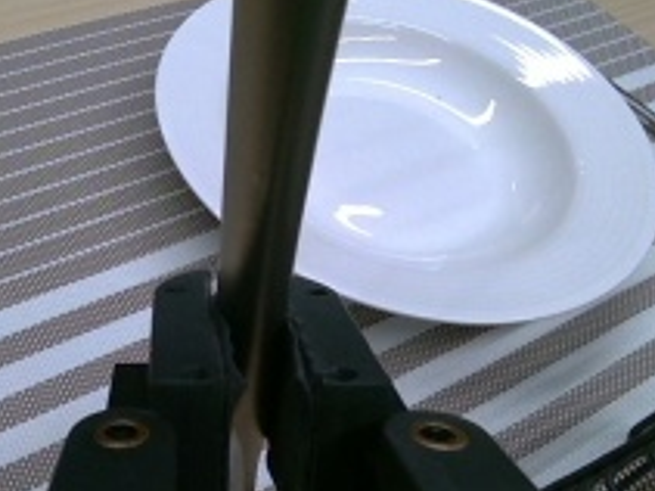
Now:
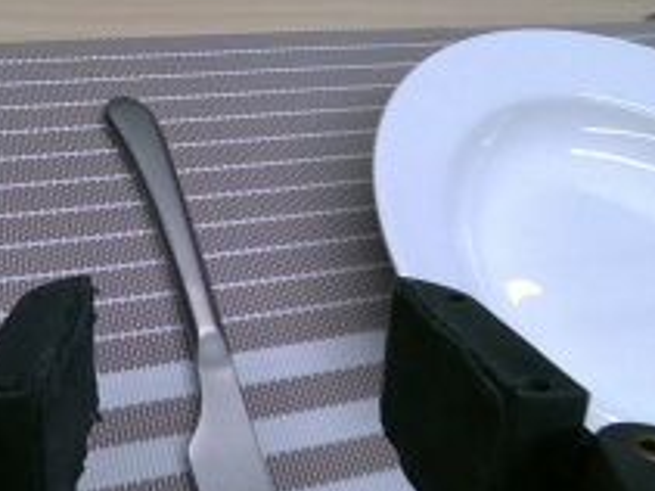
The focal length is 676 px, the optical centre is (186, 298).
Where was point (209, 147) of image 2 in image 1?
[33, 128]
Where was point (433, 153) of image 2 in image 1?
[205, 88]
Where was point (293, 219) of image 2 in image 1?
[113, 168]
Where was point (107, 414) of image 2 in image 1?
out of view
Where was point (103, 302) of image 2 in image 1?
out of view
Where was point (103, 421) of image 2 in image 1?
out of view
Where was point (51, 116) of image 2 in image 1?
out of view
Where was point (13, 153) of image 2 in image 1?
out of view
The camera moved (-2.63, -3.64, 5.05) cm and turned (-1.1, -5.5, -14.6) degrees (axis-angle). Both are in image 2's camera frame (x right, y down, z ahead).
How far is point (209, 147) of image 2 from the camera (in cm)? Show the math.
In image 1: (33, 128)
Lens distortion: small
With the camera's turn undone = (33, 128) rotated by (1.1, 5.5, 14.6) degrees = (147, 92)
Shift in x = 147 - 209 = -62 px
Pixels from centre = 147 - 186 = -39 px
Depth = (focal length × move right - pixels from centre × move ahead) / shift = (676 × (-2.63) - (-39) × 5.05) / (-62) = (-1777.88 - (-196.95)) / (-62) = -1580.93 / (-62) = 25.5 cm
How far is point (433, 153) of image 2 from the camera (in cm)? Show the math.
In image 1: (205, 88)
Lens distortion: small
With the camera's turn undone = (205, 88) rotated by (1.1, 5.5, 14.6) degrees = (325, 91)
Shift in x = 325 - 433 = -108 px
Pixels from centre = 325 - 186 = 139 px
Depth = (focal length × move right - pixels from centre × move ahead) / shift = (676 × (-2.63) - 139 × 5.05) / (-108) = (-1777.88 - 701.95) / (-108) = -2479.83 / (-108) = 23.0 cm
